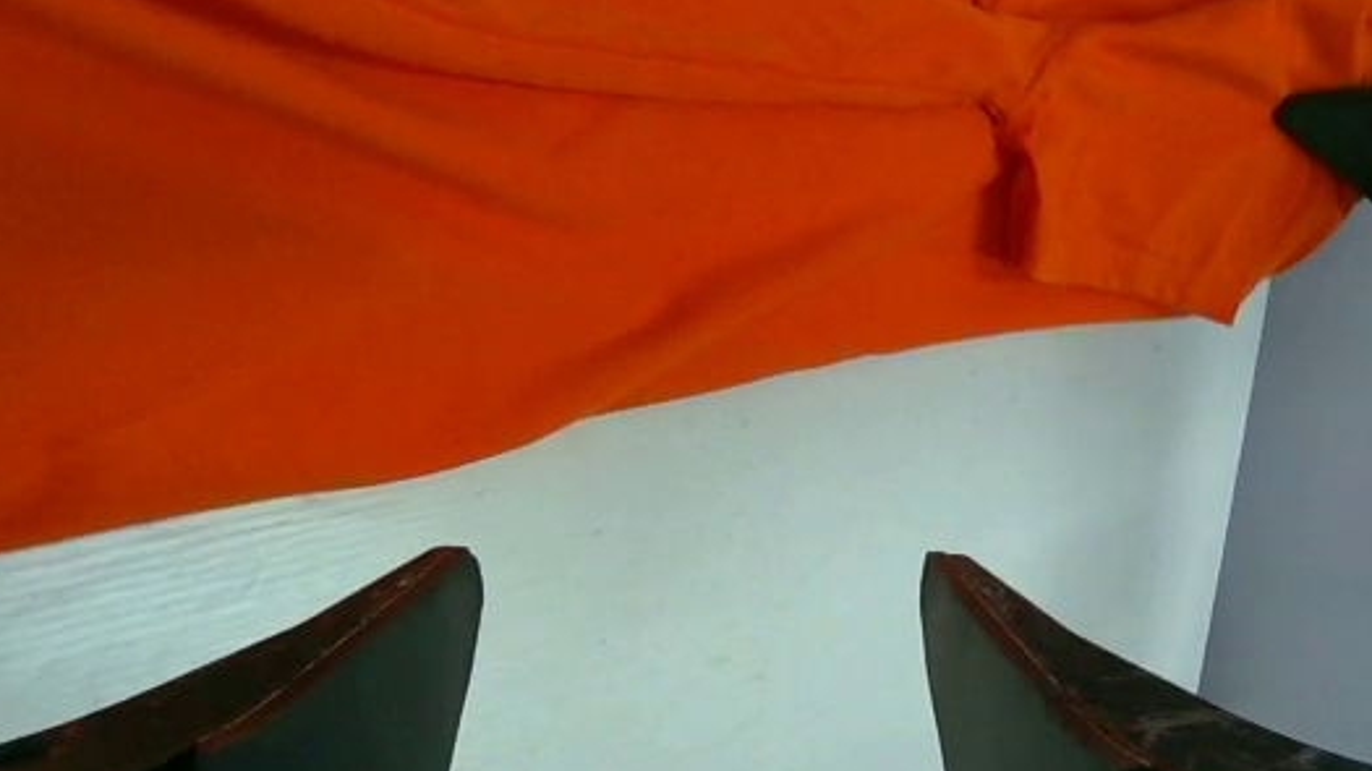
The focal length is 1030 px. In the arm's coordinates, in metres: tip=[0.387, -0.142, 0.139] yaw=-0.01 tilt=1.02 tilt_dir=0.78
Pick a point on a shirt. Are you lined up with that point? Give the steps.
Shirt: at (442, 165)
Where the gripper would land if lowered vertically: (311, 453)
Error right in the image ≈ 0.031 m
Error up in the image ≈ 0.061 m
Image right, in the arm's axes = (cos(yaw), sin(yaw)) = (cos(-0.01), sin(-0.01)) = (1.000, -0.010)
Image up, in the arm's axes = (-sin(yaw), cos(yaw)) = (0.010, 1.000)
Move = error right × image right + error up × image up = 0.031 × (1.000, -0.010) + 0.061 × (0.010, 1.000) = (0.032, 0.061) m
New position = tip + move = (0.387, -0.142) + (0.032, 0.061) = (0.419, -0.081) m
Length of the move = √(0.032² + 0.061²) = 0.069 m
Lined up (within 0.02 m)? 0.069 ≥ 0.02, so no
